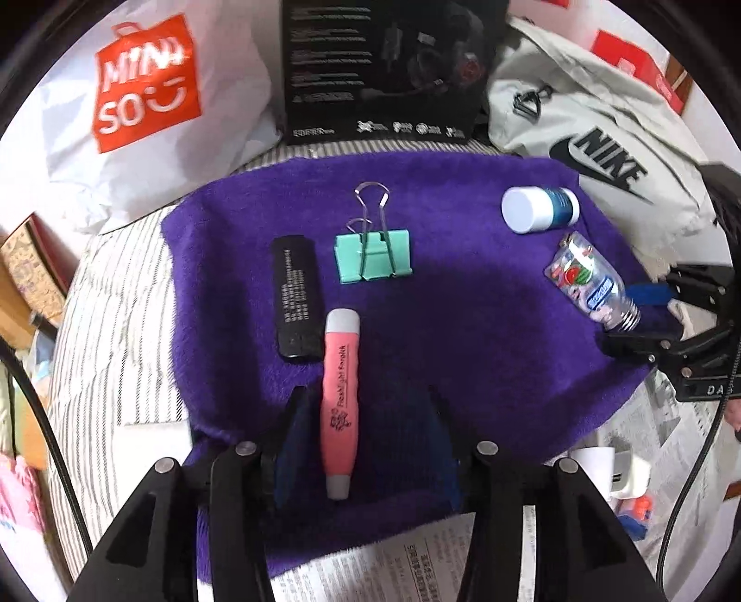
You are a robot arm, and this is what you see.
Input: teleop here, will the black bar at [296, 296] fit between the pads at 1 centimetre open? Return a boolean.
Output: False
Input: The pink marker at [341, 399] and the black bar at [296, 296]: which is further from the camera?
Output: black bar
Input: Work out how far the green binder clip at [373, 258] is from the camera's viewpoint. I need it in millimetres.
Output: 157
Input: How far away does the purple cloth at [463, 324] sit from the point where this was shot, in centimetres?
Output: 15
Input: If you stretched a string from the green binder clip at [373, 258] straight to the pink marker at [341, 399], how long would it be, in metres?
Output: 0.08
